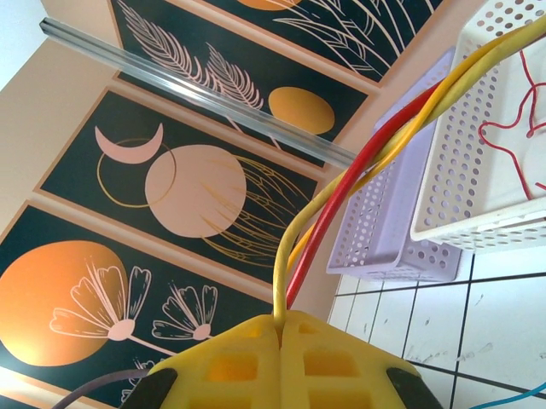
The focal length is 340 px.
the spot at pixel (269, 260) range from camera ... 84 cm.
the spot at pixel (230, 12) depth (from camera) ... 66 cm.
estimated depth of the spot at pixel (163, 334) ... 74 cm.
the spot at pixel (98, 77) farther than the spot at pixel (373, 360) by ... 82 cm.
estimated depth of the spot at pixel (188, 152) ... 88 cm.
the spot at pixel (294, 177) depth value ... 92 cm.
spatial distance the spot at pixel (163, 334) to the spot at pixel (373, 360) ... 76 cm.
